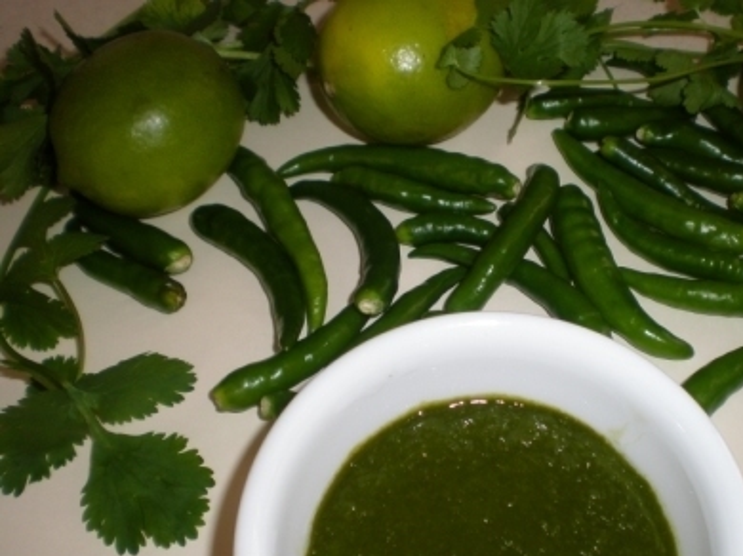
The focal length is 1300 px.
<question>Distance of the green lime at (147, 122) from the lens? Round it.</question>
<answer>13 in</answer>
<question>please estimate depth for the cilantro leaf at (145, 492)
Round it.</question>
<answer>13 in</answer>
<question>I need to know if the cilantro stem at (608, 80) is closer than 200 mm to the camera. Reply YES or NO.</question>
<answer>NO</answer>
